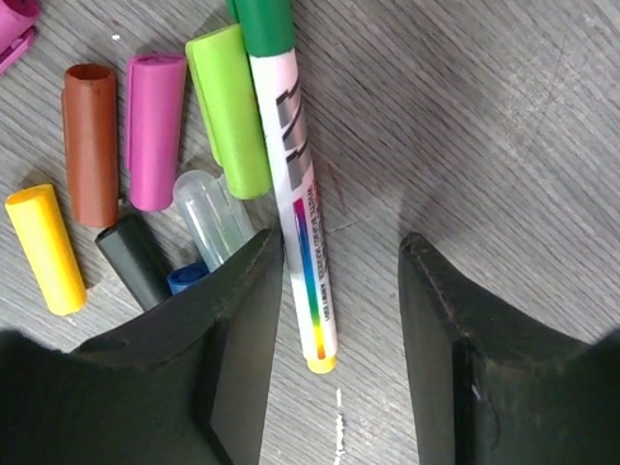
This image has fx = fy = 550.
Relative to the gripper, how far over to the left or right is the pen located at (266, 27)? 14 millimetres to the left
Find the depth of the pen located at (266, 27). 112 millimetres
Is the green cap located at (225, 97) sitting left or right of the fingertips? left
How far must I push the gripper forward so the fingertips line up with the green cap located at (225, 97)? 9 millimetres
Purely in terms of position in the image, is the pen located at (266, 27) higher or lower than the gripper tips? higher
